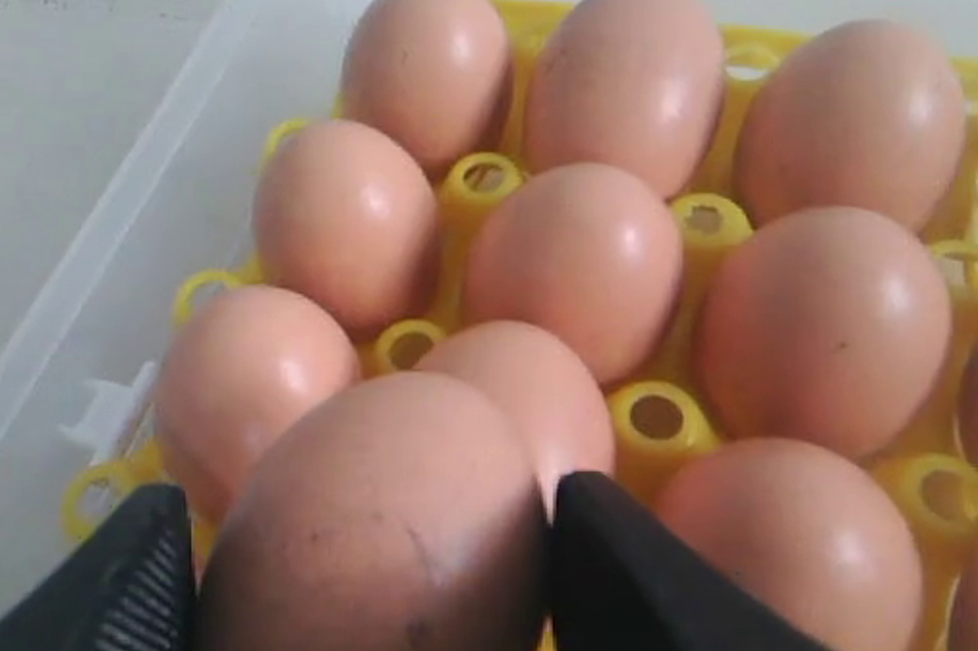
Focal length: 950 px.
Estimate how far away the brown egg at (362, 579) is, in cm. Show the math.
True span ≈ 3.9 cm
Opposite edges: (203, 579), (544, 579)
Span in the image = 544 − 203 = 341 px
Distance = focal length × true span / span in the image = 950 × 3.9 / 341 = 10.9 cm
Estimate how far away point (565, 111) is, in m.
0.189
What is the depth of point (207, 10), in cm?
34.0
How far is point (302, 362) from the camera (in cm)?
16.1
